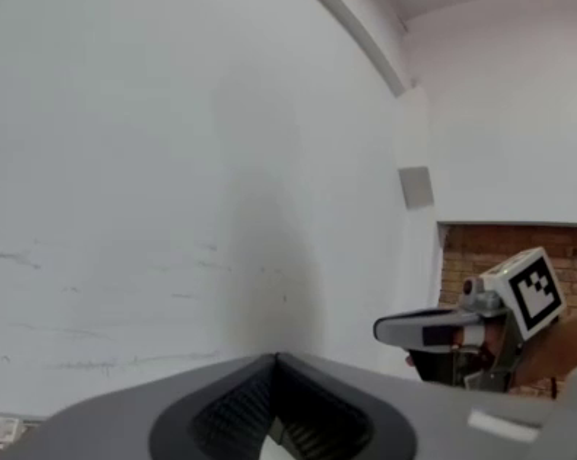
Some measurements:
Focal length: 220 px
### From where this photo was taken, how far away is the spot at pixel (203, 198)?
36.9 centimetres

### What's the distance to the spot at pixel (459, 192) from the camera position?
100.4 centimetres

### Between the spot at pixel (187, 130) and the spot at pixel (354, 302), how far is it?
70.4 centimetres

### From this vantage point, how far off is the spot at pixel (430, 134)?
102.2 centimetres

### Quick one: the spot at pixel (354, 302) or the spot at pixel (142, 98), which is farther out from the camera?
The spot at pixel (354, 302)

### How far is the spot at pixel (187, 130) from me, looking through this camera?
34.9 centimetres

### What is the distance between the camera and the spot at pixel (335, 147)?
66.9 centimetres

